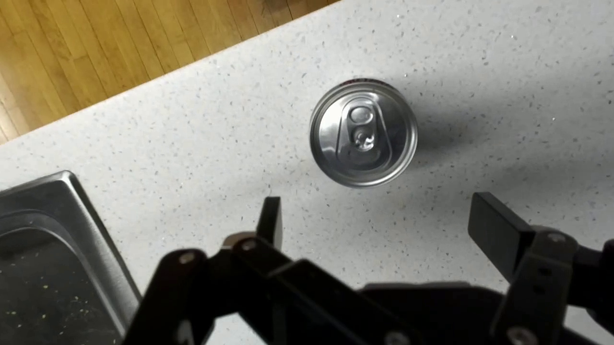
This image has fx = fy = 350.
Can the hand, opened 3.2 cm, get around the can? Reply YES or NO.
NO

